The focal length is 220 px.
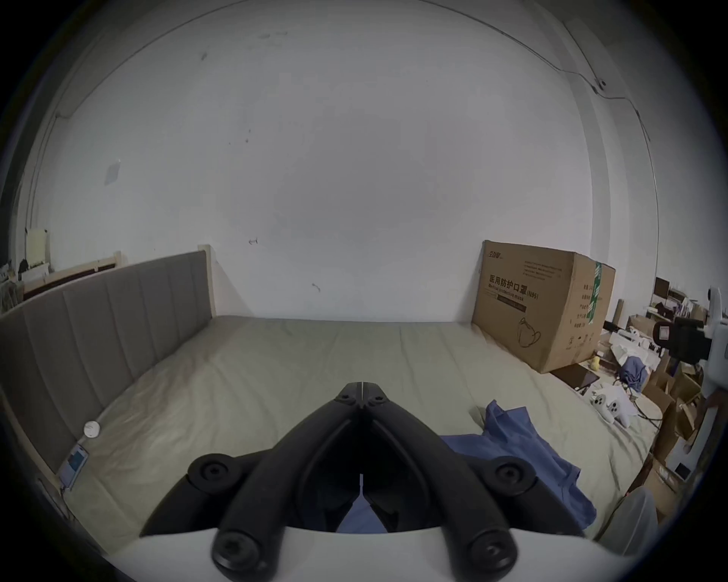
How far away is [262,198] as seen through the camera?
932 mm

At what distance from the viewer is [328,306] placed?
1107 millimetres

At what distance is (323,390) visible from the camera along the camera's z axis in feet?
1.880

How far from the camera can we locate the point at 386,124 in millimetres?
897

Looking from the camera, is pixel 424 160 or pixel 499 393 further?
pixel 424 160

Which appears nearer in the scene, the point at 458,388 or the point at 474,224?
the point at 458,388

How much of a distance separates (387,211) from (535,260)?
2.415 feet

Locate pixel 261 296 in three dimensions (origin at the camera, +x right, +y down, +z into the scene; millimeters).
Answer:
(-540, 22, 1052)

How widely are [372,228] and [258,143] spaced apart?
765 millimetres

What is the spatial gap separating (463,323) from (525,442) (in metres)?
0.882

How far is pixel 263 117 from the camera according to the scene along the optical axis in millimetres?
809

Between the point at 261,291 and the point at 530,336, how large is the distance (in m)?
1.308

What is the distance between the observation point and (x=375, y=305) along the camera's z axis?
113.5cm

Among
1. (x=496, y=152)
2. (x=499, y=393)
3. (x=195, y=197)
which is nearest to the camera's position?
(x=499, y=393)

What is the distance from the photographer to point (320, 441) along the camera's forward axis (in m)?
0.062

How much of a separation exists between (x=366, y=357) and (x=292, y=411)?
354 mm

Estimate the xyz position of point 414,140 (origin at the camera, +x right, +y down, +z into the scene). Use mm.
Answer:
(261, -794, 933)

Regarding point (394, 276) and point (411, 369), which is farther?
point (394, 276)

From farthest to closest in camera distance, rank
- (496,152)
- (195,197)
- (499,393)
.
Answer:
(496,152)
(195,197)
(499,393)

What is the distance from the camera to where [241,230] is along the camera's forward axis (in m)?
0.957

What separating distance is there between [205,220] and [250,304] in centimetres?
52.8

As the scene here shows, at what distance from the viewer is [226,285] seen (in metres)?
1.013

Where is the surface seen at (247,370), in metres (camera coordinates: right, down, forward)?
(-0.380, 0.256, 0.609)
